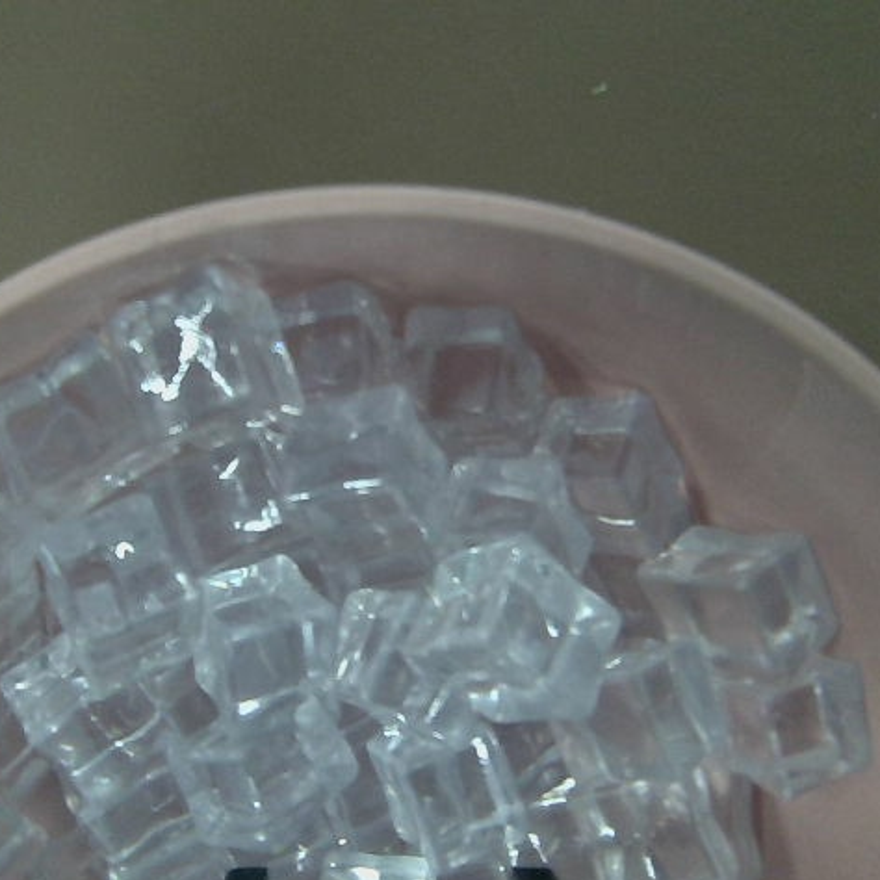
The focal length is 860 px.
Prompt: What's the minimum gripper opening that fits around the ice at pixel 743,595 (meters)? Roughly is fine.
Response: Approximately 0.03 m.

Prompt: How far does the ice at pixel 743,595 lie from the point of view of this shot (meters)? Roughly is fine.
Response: Approximately 0.15 m.

